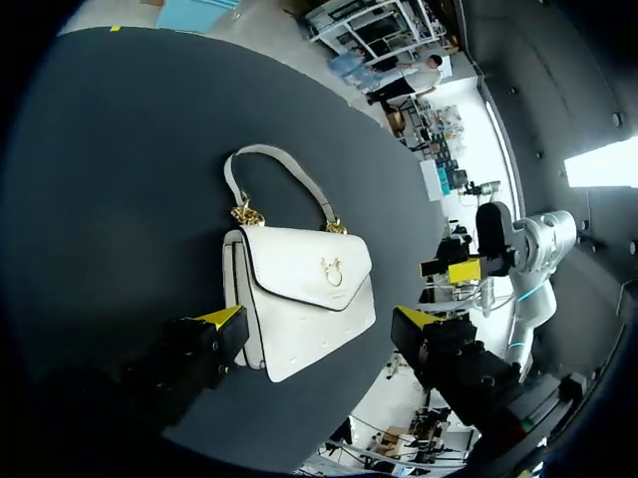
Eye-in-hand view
What's the z-distance of the bag seen at (x=304, y=294) from the camera? Use centimetres. Reply in plain English.
Answer: The bag seen at (x=304, y=294) sits about 18.6cm away.
i need the depth for the spot at pixel (x=223, y=120)
Use centimetres. Reply in plain English.
Answer: Approximately 20.2cm.
ok so the spot at pixel (x=254, y=197) and the spot at pixel (x=324, y=70), which one is further away from the camera in this shot
Reply in plain English.
Answer: The spot at pixel (x=324, y=70) is deeper.
Find the depth of the spot at pixel (x=319, y=260). Use centimetres. Reply in plain English.
Answer: About 21.3cm from the camera.
